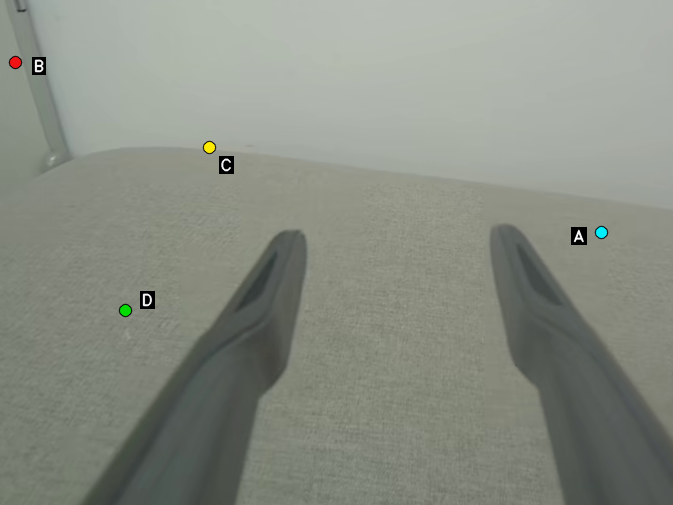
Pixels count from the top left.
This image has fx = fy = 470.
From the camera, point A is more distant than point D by 2.7 inches.
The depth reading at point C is 27.6 inches.
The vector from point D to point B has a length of 21.0 inches.
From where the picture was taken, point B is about 25.5 inches away.
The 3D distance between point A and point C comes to 21.3 inches.
